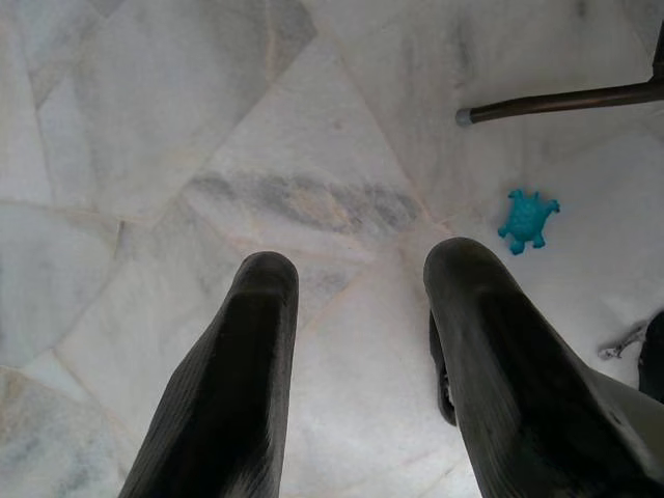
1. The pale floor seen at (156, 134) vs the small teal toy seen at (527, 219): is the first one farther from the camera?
Yes.
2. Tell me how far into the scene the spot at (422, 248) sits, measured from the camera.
0.668 m.
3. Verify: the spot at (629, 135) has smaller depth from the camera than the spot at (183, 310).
Yes.
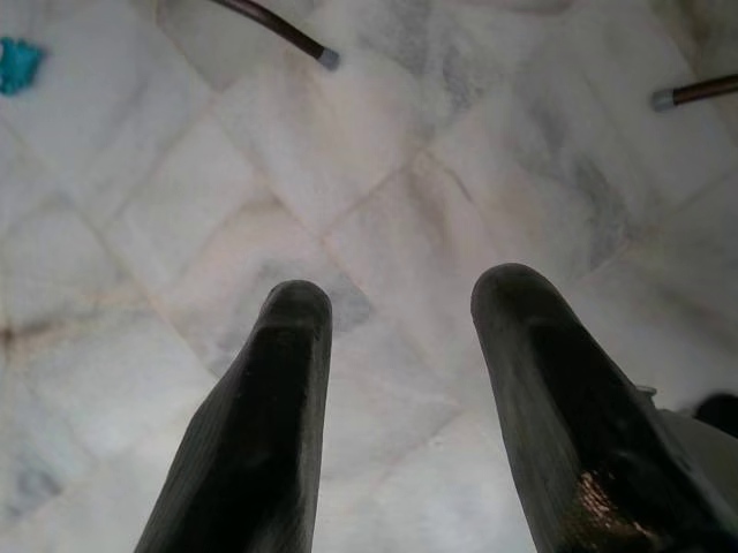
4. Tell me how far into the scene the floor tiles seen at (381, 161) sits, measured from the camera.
0.678 m.
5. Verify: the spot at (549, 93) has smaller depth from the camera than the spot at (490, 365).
No.
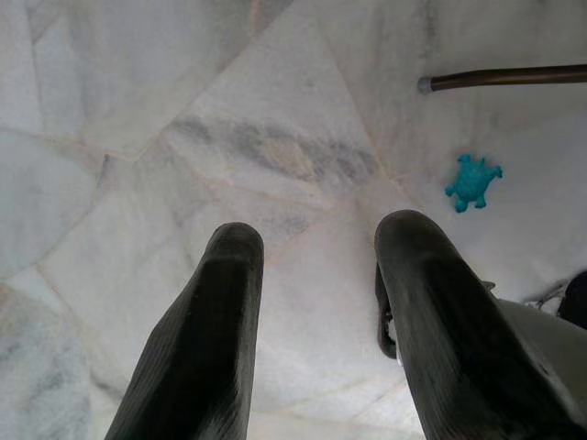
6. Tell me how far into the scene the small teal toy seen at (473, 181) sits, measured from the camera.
0.621 m.
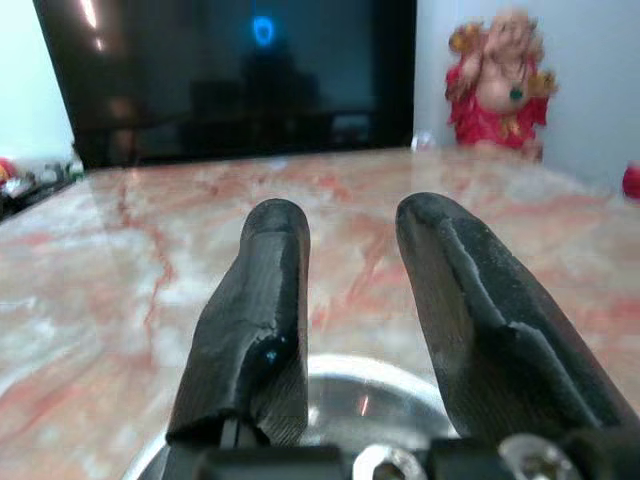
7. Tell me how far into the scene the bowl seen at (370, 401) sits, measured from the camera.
0.211 m.
